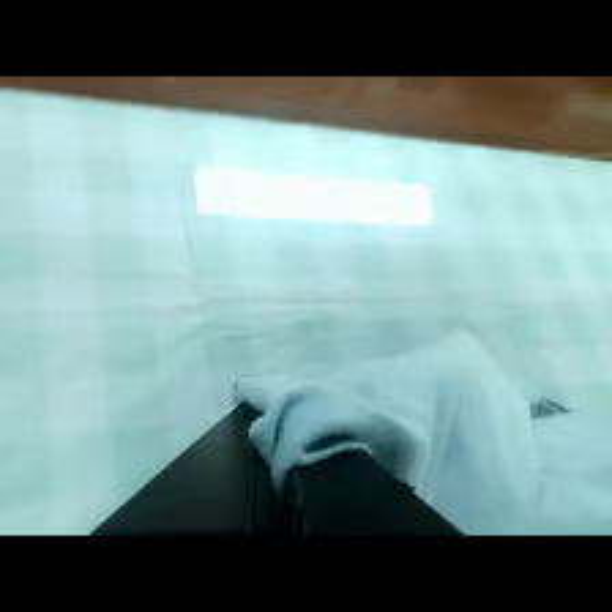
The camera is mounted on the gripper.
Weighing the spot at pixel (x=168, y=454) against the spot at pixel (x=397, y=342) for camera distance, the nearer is the spot at pixel (x=168, y=454).
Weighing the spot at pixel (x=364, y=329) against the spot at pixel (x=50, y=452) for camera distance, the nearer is the spot at pixel (x=50, y=452).
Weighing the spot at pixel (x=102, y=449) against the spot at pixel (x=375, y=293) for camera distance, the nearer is the spot at pixel (x=102, y=449).
